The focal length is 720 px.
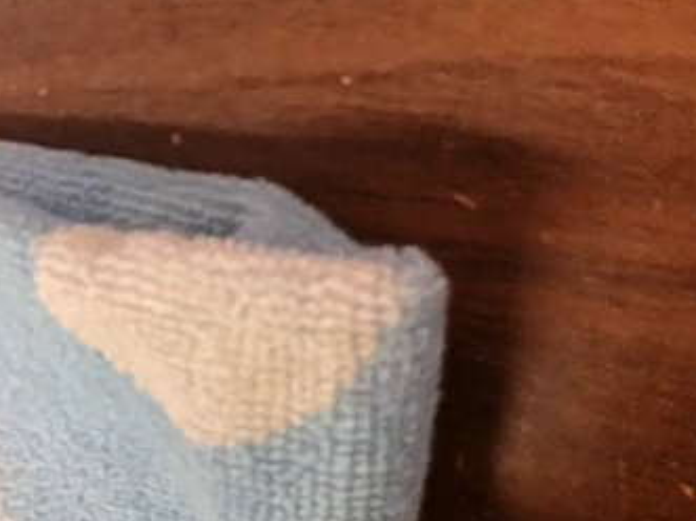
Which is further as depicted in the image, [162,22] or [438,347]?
[162,22]

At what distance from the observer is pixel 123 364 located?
91 mm

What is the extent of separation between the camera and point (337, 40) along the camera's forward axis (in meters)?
0.083

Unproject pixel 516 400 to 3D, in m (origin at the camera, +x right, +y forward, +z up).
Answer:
(0.019, 0.077, -0.015)

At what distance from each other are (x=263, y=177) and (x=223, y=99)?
0.040ft

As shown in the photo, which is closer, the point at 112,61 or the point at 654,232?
the point at 654,232

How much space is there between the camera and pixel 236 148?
0.299ft

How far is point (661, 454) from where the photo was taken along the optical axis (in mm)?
70

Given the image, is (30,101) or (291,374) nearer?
(291,374)

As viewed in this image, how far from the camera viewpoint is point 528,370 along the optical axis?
76mm

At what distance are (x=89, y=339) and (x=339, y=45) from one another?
0.169 ft

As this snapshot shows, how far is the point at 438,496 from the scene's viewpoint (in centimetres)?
8.3

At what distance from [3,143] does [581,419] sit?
0.097 metres

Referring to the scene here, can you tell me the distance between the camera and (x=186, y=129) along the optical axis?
3.74 inches

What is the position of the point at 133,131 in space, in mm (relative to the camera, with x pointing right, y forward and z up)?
(-31, 100, 19)

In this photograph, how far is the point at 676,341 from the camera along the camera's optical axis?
0.068 meters

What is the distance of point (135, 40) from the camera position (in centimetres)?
9.8

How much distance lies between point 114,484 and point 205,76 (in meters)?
0.061

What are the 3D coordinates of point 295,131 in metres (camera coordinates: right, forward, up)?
(-0.006, 0.087, 0.016)

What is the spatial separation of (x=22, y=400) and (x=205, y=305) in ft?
0.156
